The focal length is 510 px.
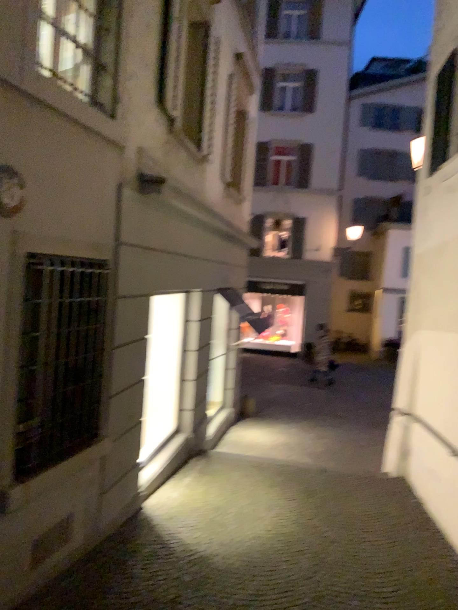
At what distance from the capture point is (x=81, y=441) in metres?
3.83

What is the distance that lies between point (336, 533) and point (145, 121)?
4.18 m

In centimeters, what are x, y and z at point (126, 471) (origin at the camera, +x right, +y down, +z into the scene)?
(-95, 163, 476)

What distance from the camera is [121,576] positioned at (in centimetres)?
369

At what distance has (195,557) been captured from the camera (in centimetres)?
411

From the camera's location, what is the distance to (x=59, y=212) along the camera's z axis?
333 centimetres

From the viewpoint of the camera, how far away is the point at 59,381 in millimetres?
3715

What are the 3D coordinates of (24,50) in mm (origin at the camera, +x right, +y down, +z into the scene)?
(-1143, -1391, 2846)

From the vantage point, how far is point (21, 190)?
9.53 ft

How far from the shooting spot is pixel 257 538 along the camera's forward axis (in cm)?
455

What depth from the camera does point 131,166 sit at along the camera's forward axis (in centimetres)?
432

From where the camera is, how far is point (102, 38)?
3879mm

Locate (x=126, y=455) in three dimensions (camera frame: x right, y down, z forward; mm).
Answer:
(-951, 1468, 4754)

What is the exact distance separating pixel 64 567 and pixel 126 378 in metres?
1.57

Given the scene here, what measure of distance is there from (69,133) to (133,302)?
1731 mm

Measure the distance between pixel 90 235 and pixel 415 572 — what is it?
147 inches
